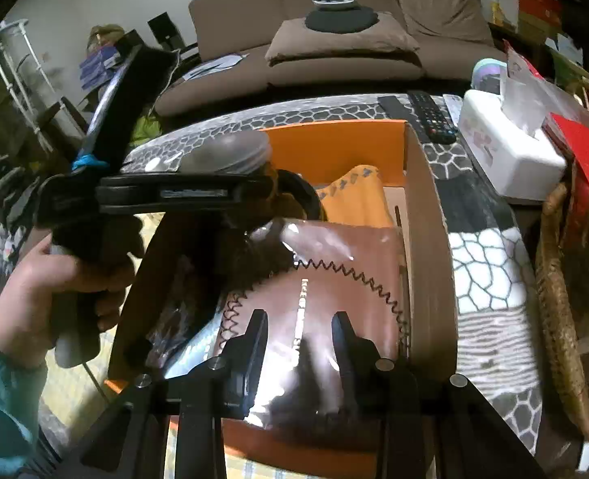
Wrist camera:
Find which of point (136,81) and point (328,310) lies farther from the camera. Point (328,310)
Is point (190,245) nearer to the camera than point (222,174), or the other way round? Point (222,174)
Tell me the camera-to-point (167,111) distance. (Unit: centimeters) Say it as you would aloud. Ninety-eight centimetres
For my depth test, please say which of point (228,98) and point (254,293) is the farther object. Point (228,98)
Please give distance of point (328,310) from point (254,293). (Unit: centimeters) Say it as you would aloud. Six centimetres
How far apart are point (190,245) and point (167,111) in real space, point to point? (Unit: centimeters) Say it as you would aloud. One hundred eight centimetres
